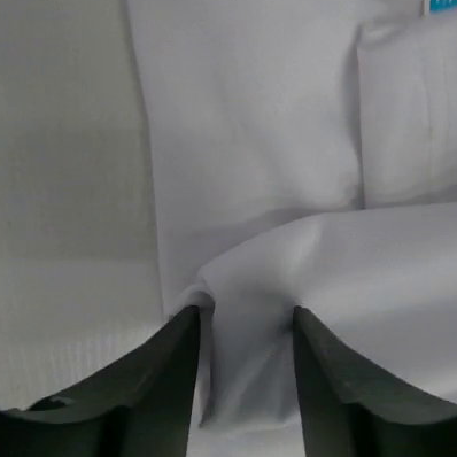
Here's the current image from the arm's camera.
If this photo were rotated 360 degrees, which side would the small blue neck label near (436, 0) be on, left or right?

right

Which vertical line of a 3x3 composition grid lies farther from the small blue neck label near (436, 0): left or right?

left

